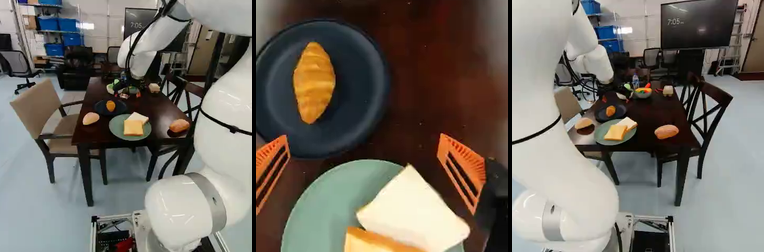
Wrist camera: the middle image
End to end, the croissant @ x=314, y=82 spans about 13.7 centimetres.
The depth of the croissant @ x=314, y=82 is 30.1 centimetres.
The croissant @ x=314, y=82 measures 6.8 centimetres across.
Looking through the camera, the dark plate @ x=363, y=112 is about 32.6 centimetres away.
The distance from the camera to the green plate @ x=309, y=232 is 28.6 centimetres.
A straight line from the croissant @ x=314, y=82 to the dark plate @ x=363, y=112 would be 9.5 centimetres long.
